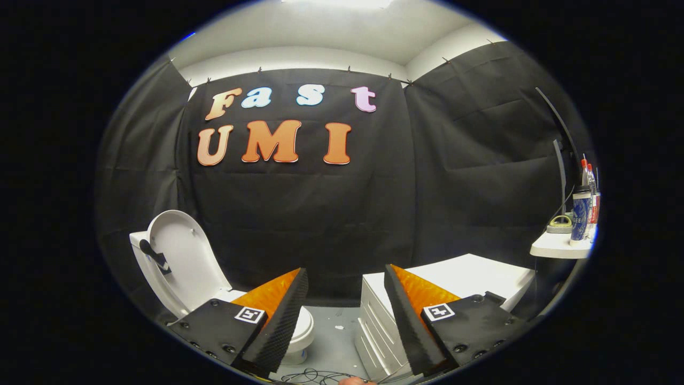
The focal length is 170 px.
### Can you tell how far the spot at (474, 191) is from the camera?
83.6 cm

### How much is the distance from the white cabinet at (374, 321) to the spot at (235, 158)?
137.6 cm

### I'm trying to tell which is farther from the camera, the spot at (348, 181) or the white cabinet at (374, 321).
the spot at (348, 181)

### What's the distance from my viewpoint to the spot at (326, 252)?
122.3 cm

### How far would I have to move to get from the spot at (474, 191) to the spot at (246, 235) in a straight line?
162.5 cm

